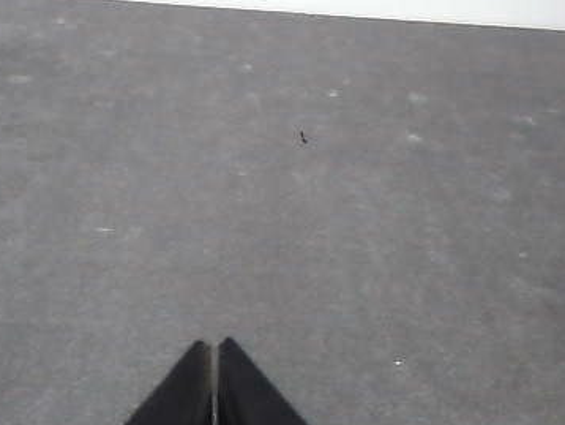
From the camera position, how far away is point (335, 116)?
1.683 feet

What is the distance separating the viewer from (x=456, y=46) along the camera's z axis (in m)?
0.67

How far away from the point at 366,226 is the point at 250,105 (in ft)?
0.53

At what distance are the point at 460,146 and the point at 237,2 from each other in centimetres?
30.6

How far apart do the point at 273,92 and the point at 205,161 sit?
0.408ft

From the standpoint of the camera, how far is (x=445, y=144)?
493 mm

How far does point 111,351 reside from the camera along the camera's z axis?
0.29 meters

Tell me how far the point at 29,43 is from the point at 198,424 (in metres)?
0.54

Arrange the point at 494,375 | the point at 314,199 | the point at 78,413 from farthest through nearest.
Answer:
1. the point at 314,199
2. the point at 494,375
3. the point at 78,413

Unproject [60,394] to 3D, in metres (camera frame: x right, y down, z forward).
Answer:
(-0.085, 0.070, 0.272)

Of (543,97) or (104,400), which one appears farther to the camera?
(543,97)

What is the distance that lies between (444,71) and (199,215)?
30.9 cm

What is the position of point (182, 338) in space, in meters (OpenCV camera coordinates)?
(-0.043, 0.054, 0.305)

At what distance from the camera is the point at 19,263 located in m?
0.33

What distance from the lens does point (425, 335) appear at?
326 mm

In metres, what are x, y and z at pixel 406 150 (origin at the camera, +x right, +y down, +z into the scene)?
(0.081, -0.041, 0.478)

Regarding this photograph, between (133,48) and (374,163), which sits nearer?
(374,163)

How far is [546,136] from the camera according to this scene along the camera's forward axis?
51.9cm

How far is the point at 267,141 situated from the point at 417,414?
0.751 feet

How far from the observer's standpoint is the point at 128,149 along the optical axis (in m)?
0.44

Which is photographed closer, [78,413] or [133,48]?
[78,413]

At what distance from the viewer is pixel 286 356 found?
0.30m

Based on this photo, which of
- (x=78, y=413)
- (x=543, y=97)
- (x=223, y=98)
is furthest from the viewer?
(x=543, y=97)
